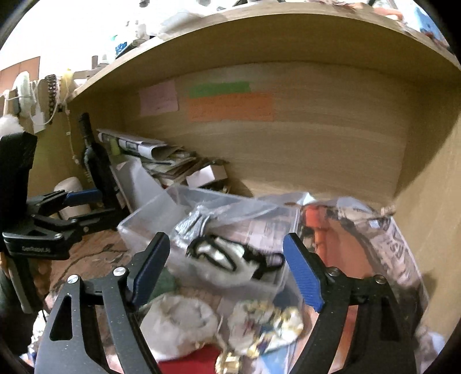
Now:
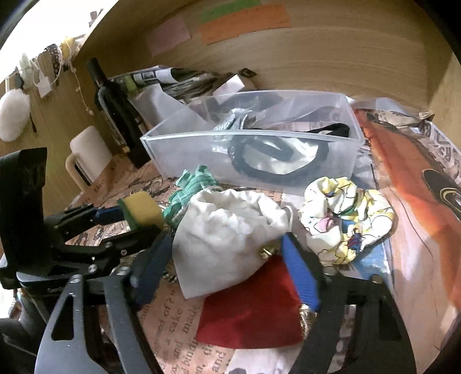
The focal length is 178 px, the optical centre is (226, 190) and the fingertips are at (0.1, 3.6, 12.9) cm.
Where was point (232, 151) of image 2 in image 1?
[188, 256]
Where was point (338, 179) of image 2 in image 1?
[260, 303]
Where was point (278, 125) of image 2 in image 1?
[237, 222]
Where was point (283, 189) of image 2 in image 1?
[222, 294]
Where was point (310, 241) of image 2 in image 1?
[230, 340]
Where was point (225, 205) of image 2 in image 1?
[175, 307]
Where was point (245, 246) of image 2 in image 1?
[183, 343]
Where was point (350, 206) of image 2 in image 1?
[266, 321]
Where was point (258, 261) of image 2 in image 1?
[191, 348]
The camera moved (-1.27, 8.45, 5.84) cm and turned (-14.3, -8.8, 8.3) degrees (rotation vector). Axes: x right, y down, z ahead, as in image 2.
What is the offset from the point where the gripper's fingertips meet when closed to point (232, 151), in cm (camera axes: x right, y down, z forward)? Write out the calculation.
Match in image 1: (188, 256)
Lens distortion: too large to triangulate
Estimated depth: about 17.2 cm
Right of the camera: about 0.5 cm
Down from the camera: about -3.9 cm
Offset = (right, down, depth) - fingertips = (0.5, -3.9, 17.2) - (0.1, 3.6, 12.9) = (0.4, -7.5, 4.3) cm
Would closing now pinch that exact spot? no
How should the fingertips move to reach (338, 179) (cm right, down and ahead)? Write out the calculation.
Match in image 1: (260, 303)
Lens distortion: too large to triangulate
Estimated depth: about 12.7 cm
Right of the camera: about 9.3 cm
Down from the camera: about -0.9 cm
Offset = (right, down, depth) - fingertips = (9.3, -0.9, 12.7) - (0.1, 3.6, 12.9) = (9.2, -4.5, -0.2) cm
Would closing now pinch that exact spot? no
